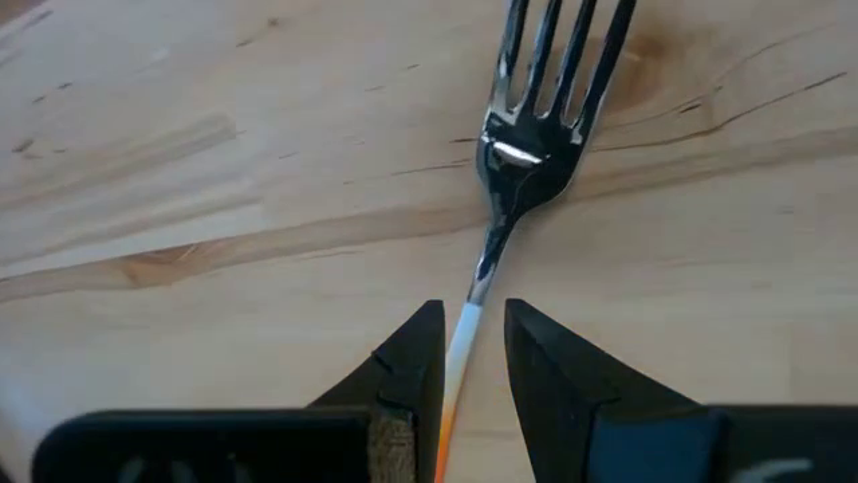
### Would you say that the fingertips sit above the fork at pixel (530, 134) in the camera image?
No.

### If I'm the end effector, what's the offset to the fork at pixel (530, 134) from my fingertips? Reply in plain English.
In gripper coordinates, the offset from the fingertips to the fork at pixel (530, 134) is 1.3 cm right, 4.3 cm up and 1.6 cm forward.

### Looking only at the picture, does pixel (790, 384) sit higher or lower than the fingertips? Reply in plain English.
In the picture, pixel (790, 384) appears lower than the fingertips.

